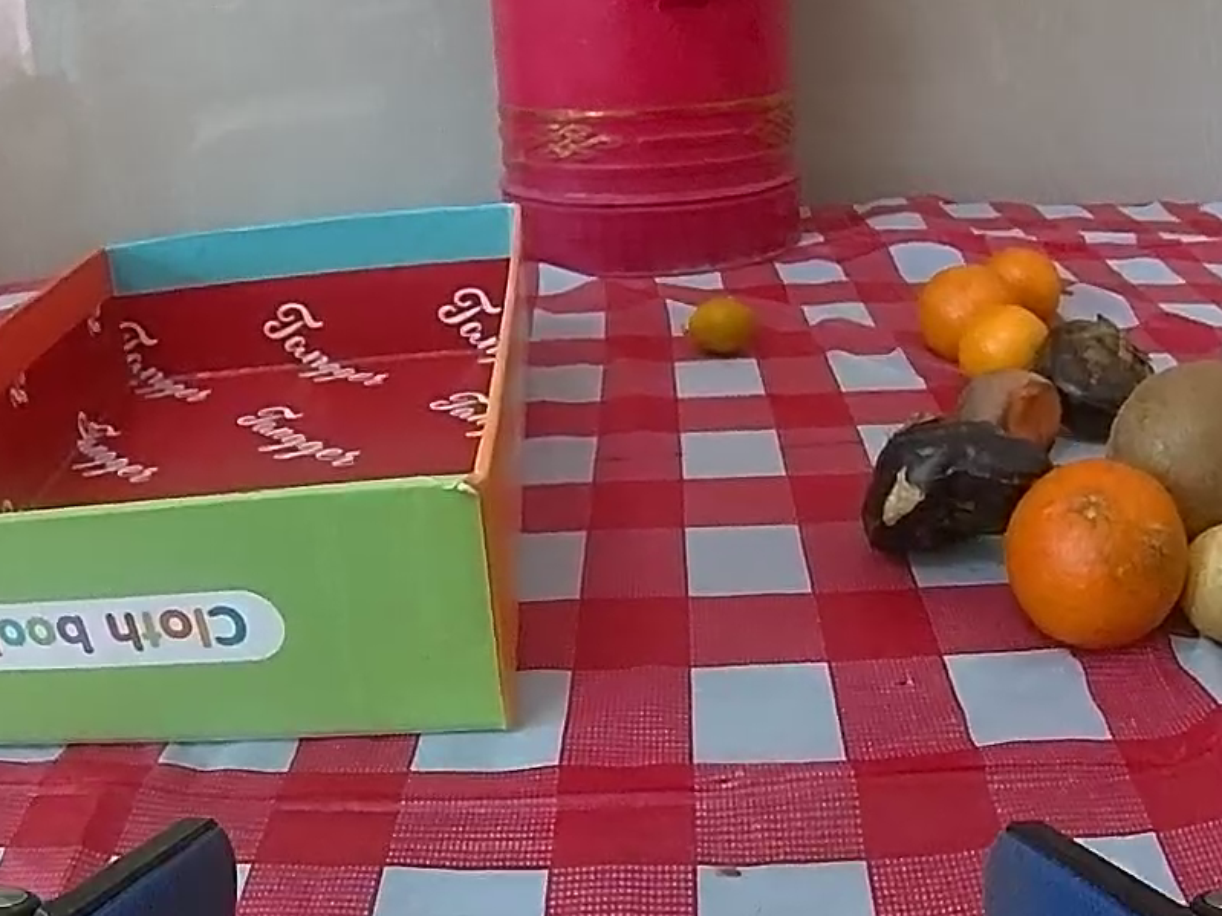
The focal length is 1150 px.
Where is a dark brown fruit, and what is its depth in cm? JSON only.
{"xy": [950, 480], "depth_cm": 25.8}
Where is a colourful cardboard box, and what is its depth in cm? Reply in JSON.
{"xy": [329, 563], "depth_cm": 20.8}
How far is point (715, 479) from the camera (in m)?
0.331
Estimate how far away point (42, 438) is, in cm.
34.7
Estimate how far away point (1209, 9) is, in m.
0.579
